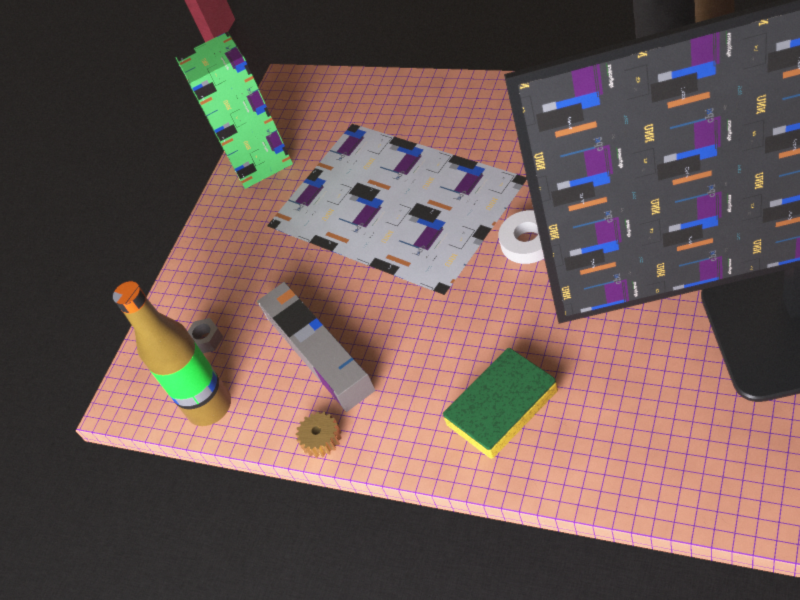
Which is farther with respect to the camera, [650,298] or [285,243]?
[285,243]

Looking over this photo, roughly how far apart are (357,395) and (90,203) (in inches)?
58.79

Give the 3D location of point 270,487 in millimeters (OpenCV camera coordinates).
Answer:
(-235, 340, 1945)

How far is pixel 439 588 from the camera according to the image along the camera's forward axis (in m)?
1.752

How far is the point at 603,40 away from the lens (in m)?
2.443

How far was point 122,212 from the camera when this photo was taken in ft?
8.169

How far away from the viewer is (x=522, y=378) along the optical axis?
119.9 cm

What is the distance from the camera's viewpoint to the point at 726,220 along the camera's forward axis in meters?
1.026

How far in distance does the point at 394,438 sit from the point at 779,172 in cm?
50.9

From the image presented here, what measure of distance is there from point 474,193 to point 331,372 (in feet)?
1.090

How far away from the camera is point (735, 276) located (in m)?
1.096

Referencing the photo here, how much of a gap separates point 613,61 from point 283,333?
60.1 centimetres

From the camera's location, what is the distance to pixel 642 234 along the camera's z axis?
1028 mm

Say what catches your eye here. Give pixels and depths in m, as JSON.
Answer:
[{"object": "box", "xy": [235, 109], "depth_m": 1.433}]

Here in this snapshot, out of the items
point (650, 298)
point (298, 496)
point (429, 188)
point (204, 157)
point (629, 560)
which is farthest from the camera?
point (204, 157)

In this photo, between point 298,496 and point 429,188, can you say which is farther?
point 298,496

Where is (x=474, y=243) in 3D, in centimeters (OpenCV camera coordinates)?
(9.5, -7.2, 136.8)

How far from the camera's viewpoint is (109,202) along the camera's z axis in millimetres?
2522
